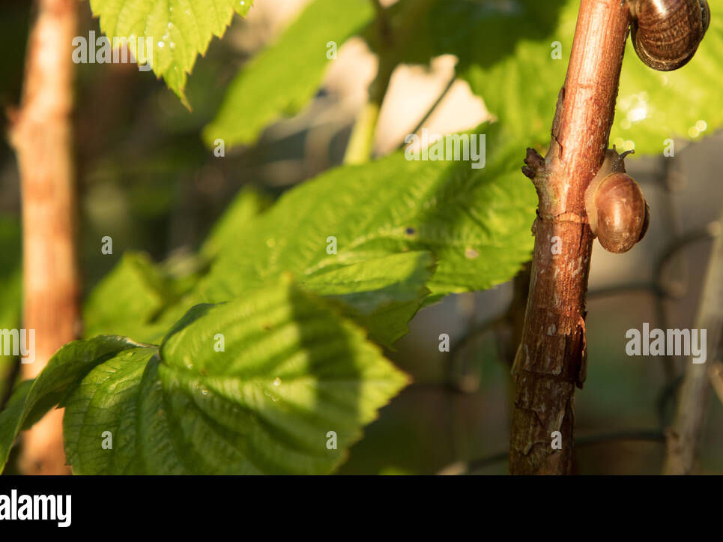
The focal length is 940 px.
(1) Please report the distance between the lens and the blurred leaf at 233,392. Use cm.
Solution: 22.8
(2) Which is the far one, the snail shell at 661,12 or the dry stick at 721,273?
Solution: dry stick
